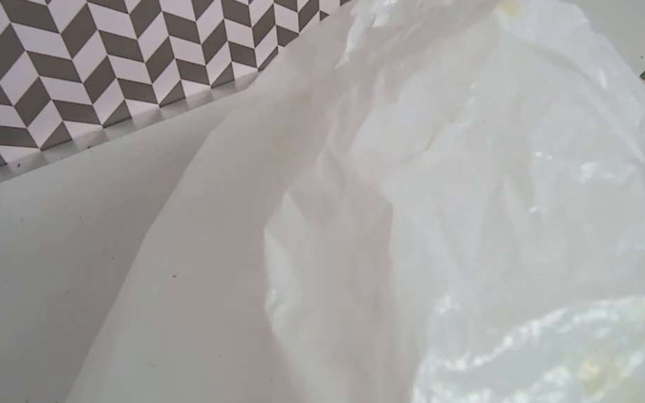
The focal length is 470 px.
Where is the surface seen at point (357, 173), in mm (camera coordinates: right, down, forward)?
(7, -4, 87)

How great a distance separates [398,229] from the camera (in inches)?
3.11

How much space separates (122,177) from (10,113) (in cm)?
9.3

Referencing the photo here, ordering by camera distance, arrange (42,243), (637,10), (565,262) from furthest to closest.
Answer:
1. (637,10)
2. (42,243)
3. (565,262)

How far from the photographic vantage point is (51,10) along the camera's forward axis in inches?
13.68

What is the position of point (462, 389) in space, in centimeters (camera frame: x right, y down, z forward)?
(2.2, 2.8, 7.2)

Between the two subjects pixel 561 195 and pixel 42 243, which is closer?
pixel 561 195

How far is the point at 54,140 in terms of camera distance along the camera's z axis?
0.40 meters

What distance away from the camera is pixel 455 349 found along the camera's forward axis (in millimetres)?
72

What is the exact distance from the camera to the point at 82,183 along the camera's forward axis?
0.37 metres

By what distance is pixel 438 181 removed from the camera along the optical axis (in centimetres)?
8.4

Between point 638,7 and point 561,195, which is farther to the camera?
point 638,7

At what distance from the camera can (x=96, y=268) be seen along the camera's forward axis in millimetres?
327

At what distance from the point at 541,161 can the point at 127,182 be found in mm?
339

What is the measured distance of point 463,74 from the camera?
0.313 feet

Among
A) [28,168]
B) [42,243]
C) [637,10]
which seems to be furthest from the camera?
[637,10]

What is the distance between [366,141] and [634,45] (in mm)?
553

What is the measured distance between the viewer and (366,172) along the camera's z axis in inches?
3.39

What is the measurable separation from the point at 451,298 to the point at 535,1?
2.83 inches

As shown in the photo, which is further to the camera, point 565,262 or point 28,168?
point 28,168

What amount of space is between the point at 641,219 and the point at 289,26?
1.384ft

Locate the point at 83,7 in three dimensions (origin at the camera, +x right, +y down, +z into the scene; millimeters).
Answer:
(-170, -129, 357)
